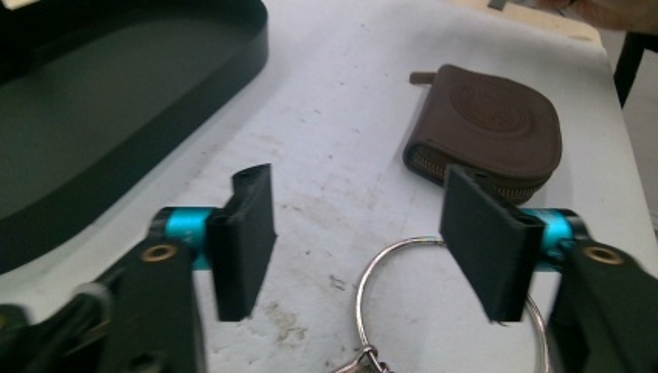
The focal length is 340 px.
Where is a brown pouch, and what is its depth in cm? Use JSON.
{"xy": [488, 126], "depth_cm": 20.6}
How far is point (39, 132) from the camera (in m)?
0.203
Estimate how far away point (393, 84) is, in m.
0.274
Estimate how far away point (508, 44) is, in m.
0.343
